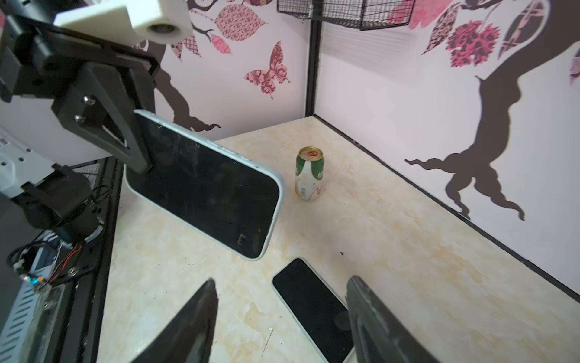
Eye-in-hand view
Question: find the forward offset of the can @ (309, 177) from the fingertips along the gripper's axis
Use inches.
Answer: Around 13.6 in to go.

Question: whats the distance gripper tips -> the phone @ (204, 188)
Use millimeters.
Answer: Around 104 mm, I'd say.

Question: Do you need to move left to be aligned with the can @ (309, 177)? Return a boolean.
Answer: False

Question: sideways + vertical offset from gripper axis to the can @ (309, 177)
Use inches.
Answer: Shift 2.2 in right and 4.8 in down.

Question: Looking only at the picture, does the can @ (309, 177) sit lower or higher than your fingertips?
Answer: The can @ (309, 177) is higher in the picture.

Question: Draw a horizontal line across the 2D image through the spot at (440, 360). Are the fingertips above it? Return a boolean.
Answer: True.

